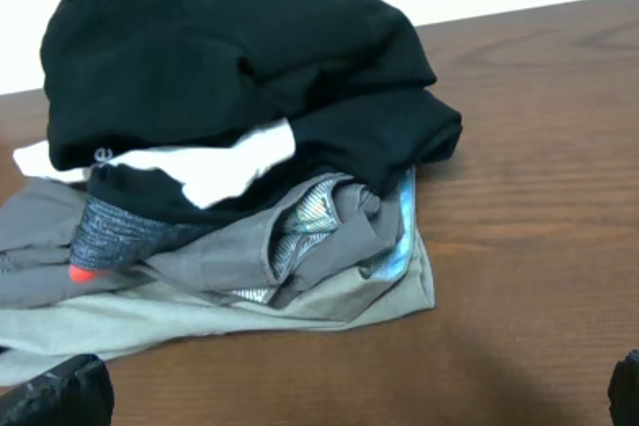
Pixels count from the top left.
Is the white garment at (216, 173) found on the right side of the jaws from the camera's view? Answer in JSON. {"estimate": false}
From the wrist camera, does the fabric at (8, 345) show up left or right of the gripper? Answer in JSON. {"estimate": "left"}
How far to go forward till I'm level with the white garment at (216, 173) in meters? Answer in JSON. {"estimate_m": 0.157}
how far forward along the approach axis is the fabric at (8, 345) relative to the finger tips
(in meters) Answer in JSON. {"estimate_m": 0.153}
